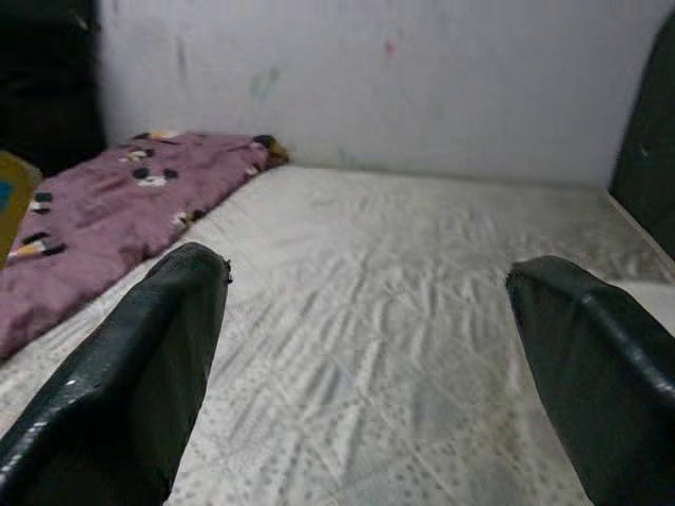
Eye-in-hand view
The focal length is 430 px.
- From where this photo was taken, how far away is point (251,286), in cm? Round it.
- Approximately 80 cm
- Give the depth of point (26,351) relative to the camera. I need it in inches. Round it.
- Approximately 26 in
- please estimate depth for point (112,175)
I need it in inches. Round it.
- Approximately 50 in
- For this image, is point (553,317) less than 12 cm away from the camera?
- Yes
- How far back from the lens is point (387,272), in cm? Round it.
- Approximately 86 cm
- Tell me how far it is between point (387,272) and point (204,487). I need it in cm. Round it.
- Approximately 51 cm
